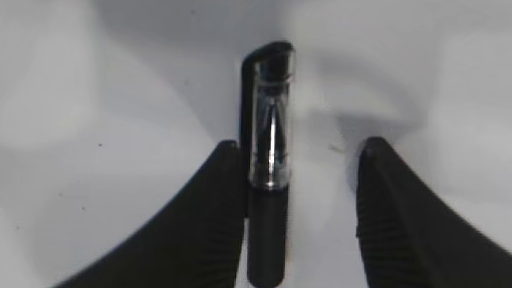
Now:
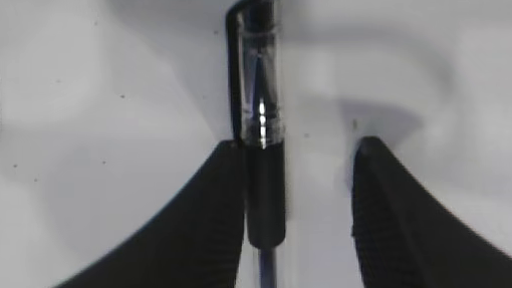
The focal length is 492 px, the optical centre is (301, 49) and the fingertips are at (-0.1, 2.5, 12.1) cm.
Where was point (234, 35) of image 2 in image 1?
[250, 82]
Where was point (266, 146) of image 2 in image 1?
[272, 189]
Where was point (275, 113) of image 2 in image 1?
[283, 158]
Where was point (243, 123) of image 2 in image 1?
[252, 165]
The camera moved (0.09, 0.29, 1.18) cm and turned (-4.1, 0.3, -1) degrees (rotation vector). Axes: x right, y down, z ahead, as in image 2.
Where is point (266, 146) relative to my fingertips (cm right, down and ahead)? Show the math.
Match in image 1: (272, 189)
Lens distortion: small
With the camera's turn undone = (272, 189) rotated by (4.1, -0.3, 1) degrees = (268, 151)
Parallax in y = 151 - 146 = 5 px, too small to triangulate
Depth ~ 11.2 cm
Right of the camera = (x - centre x) * depth / focal length = (266 - 301) * 11.2 / 492 = -0.8 cm
Down from the camera = (y - centre y) * depth / focal length = (146 - 49) * 11.2 / 492 = 2.2 cm
From the fingertips = (right, down, depth) - fingertips = (-0.8, 2.2, 11.2) - (-0.1, 2.5, 12.1) = (-0.7, -0.3, -0.9) cm
Between the fingers? yes
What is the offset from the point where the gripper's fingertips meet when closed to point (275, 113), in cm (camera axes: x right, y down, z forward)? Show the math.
Match in image 1: (283, 158)
Lens distortion: small
With the camera's turn undone = (283, 158) rotated by (4.1, -0.3, 1) degrees = (279, 121)
Parallax in y = 121 - 113 = 8 px, too small to triangulate
Depth ~ 11.0 cm
Right of the camera = (x - centre x) * depth / focal length = (275 - 301) * 11.0 / 492 = -0.6 cm
Down from the camera = (y - centre y) * depth / focal length = (113 - 49) * 11.0 / 492 = 1.4 cm
From the fingertips = (right, down, depth) - fingertips = (-0.6, 1.4, 11.0) - (-0.1, 2.5, 12.1) = (-0.5, -1.1, -1.1) cm
Between the fingers? maybe
